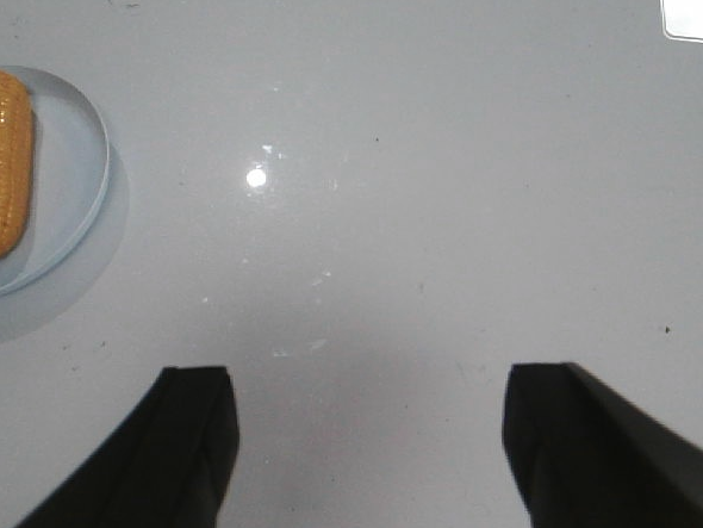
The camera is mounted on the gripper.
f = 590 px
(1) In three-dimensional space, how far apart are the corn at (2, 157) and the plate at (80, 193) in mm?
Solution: 50 millimeters.
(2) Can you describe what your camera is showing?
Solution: I see a mostly bare grey surface with some small specks and marks, an orange-brown, corn-like item on a pale round plate at the left edge, a bit of a pale object in the top right corner, and my two dark gripper fingers at the bottom.
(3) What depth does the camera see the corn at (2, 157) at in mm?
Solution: 378 millimeters.
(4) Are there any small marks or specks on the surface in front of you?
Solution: Yes, there are small marks and specks scattered over it.
